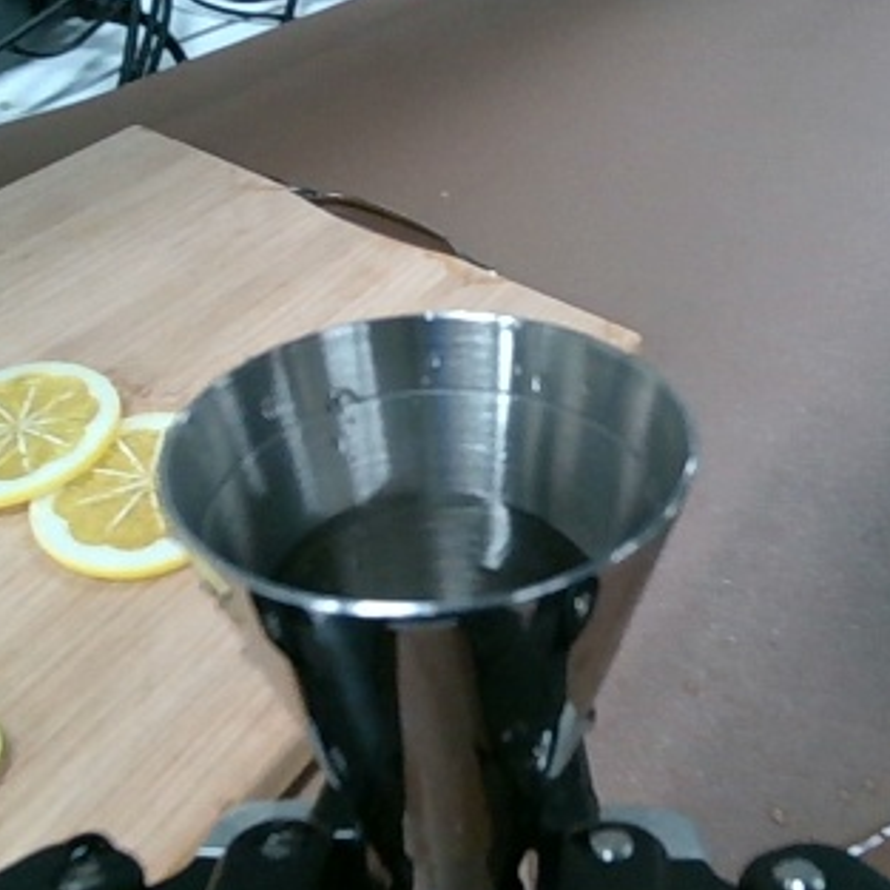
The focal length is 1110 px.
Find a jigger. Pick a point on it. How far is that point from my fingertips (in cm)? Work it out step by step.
Where the fingertips would meet: pixel (470, 760), depth ≈ 16.4 cm
Jigger: pixel (436, 496), depth ≈ 12.2 cm
Forward = object depth - fingertip depth = 12.2 - 16.4 = -4.2 cm
Right of the fingertips ≈ -0.1 cm
Down from the fingertips ≈ -4.5 cm
Total distance = √(forward² + right² + down²) = √((-4.2)² + (-0.1)² + (-4.5)²) = 6.2 cm
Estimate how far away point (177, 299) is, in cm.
37.6
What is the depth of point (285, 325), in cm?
37.1
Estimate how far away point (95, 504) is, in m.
0.297
